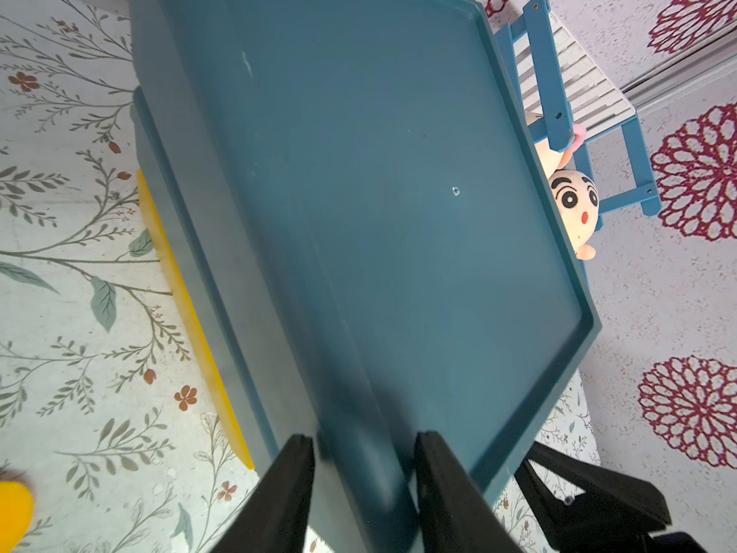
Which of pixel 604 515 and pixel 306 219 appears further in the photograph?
pixel 604 515

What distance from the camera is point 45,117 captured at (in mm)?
238

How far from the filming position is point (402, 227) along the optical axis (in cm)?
12.1

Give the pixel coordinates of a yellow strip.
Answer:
(181,297)

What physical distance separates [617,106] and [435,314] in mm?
554

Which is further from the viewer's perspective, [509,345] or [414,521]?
[509,345]

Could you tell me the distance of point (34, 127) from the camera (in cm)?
23.2

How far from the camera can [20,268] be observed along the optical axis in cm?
21.3

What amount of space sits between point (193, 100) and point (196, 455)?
0.834ft

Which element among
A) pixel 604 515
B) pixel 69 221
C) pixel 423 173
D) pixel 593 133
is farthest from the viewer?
pixel 593 133

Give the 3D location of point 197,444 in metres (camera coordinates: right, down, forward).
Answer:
(-0.137, 0.126, 0.250)

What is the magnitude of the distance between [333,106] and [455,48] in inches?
4.11

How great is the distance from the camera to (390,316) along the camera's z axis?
108mm

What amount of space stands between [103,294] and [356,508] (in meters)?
0.25

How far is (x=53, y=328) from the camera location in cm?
21.7

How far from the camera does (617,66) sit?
21.26 inches

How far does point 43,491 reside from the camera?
0.20m

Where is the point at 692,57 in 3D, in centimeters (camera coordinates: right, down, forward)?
(55.4, -34.9, 51.9)
